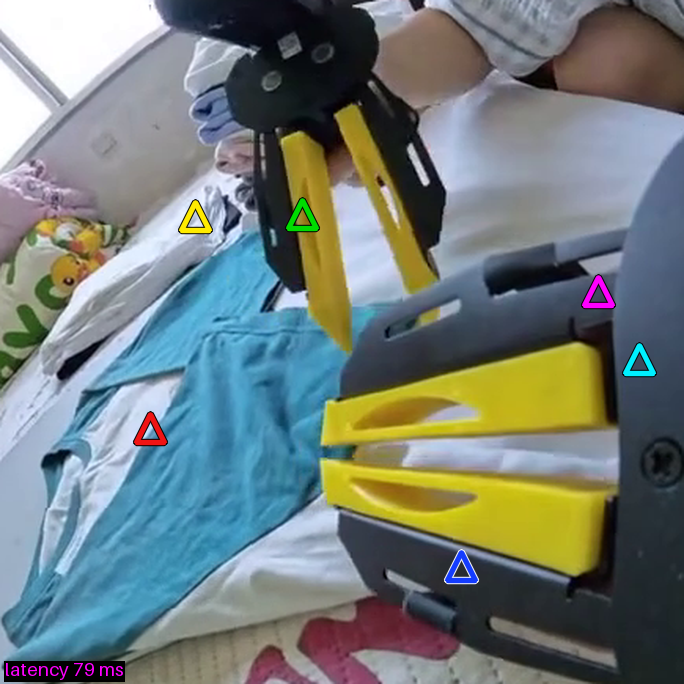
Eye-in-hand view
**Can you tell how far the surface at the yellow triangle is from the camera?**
702mm.

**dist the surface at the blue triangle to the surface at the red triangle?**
300mm.

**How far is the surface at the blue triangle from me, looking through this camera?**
72mm.

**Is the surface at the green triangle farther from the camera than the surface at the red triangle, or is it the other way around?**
The surface at the red triangle.

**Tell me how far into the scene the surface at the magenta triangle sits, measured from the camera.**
63mm.

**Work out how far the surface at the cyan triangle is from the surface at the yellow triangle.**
737mm.

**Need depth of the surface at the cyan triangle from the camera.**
51mm.

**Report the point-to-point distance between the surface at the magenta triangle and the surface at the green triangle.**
137mm.

